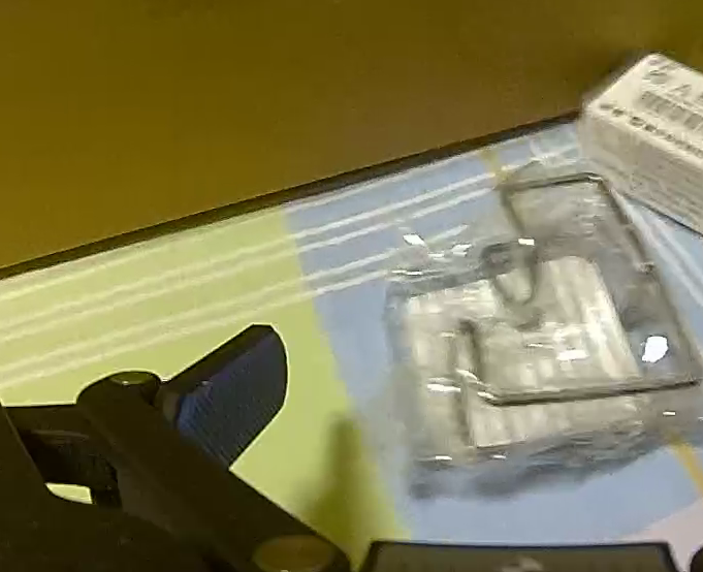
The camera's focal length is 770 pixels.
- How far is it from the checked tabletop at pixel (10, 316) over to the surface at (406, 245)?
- 13.1 cm
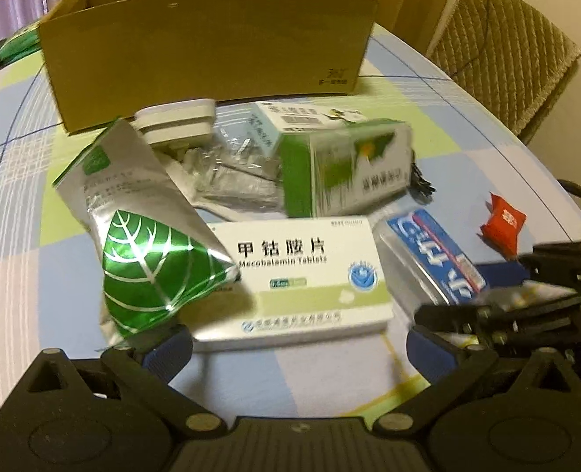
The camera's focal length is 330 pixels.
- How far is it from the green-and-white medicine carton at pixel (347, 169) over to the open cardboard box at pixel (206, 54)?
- 18.2 cm
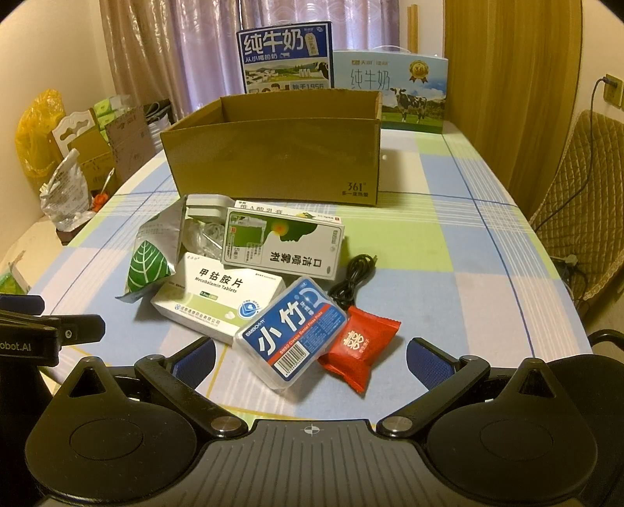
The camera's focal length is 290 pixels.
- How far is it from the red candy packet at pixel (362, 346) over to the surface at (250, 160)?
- 30.2 cm
